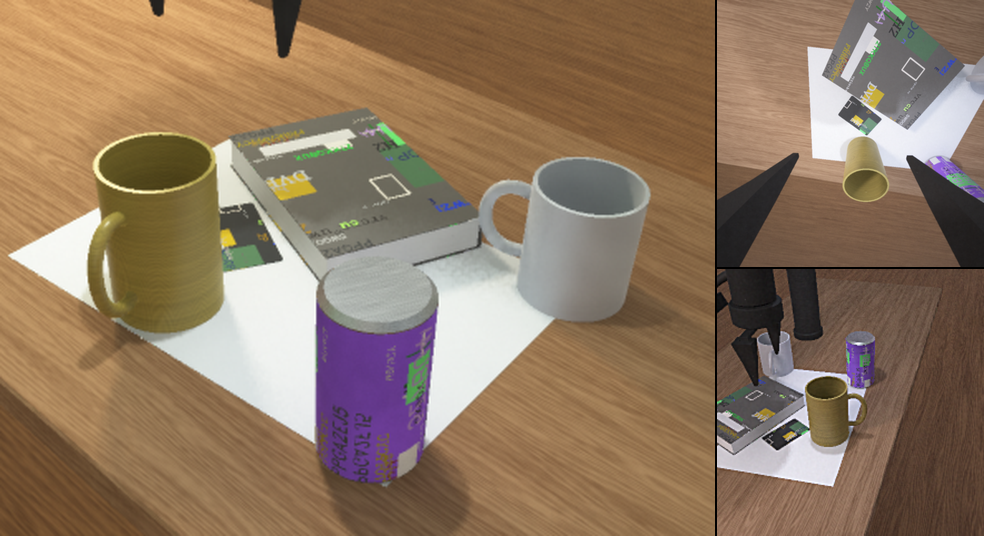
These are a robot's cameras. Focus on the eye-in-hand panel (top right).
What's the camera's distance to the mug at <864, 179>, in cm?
26.1 centimetres
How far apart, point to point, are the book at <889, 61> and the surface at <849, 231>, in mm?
2481 millimetres
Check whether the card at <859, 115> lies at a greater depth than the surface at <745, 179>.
nope
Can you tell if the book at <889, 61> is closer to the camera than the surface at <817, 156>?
yep
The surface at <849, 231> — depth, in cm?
195.5 centimetres
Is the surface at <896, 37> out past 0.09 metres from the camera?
yep
